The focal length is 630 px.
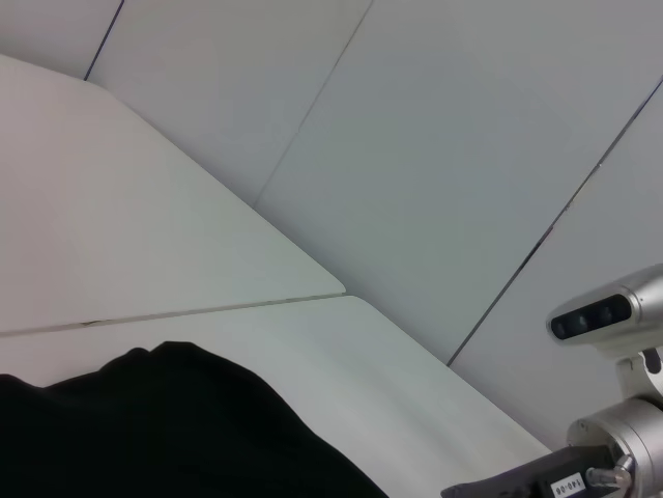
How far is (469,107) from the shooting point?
84.4cm

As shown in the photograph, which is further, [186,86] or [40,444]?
[186,86]

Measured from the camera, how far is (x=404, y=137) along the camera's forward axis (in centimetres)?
88.4

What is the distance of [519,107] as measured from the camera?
81.7 centimetres

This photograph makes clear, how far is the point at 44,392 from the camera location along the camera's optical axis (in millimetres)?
366

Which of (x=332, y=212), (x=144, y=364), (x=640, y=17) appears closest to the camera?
(x=144, y=364)

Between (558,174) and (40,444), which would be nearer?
(40,444)

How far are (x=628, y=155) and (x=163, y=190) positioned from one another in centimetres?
57.3

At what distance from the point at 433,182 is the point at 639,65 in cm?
28.0

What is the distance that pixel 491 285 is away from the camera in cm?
84.4

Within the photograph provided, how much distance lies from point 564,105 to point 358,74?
0.283 m

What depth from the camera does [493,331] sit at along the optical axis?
0.845m

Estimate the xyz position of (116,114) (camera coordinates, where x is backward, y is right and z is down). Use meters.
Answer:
(-0.985, -0.321, -0.215)

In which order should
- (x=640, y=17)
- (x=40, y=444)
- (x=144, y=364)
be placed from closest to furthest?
1. (x=40, y=444)
2. (x=144, y=364)
3. (x=640, y=17)

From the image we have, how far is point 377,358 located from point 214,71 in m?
0.542

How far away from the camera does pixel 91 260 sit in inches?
21.44

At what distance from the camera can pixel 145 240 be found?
64.2 centimetres

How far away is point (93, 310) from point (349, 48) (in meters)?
0.586

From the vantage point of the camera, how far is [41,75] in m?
0.937

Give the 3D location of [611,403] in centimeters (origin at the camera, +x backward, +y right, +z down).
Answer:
(-78.5, 35.4, 18.5)

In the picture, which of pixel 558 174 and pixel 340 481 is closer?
pixel 340 481

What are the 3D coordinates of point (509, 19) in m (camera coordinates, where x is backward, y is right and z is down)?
(-0.816, 0.237, -0.300)

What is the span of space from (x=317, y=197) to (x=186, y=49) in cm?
32.7
